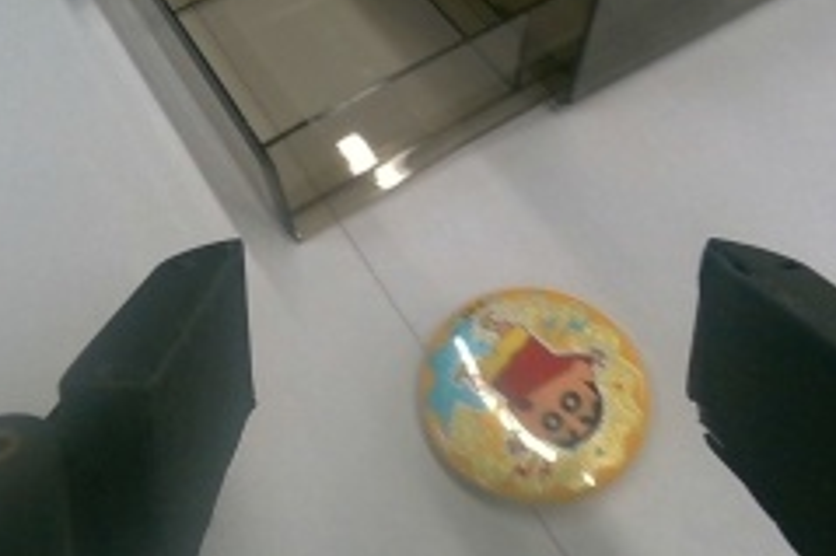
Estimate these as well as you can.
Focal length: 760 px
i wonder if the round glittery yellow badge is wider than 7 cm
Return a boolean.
false

